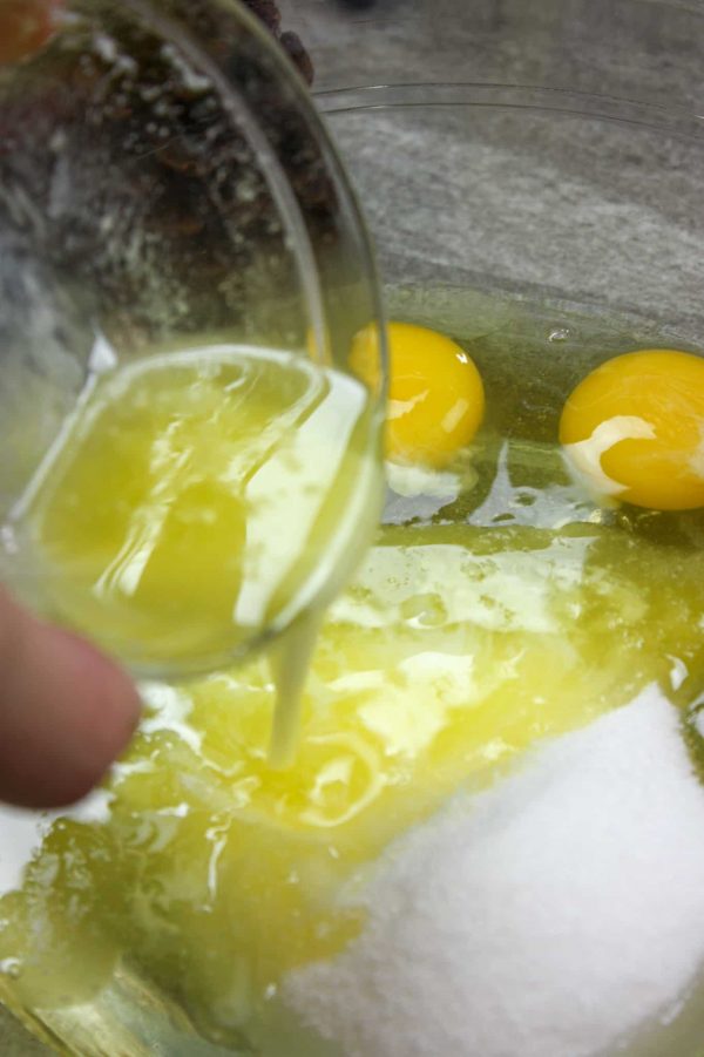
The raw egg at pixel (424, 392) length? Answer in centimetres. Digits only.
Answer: 3.7
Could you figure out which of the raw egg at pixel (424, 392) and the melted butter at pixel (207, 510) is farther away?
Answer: raw egg
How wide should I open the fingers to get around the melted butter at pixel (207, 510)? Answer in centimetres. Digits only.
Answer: 6.5
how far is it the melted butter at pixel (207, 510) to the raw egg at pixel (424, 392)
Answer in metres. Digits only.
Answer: 0.127
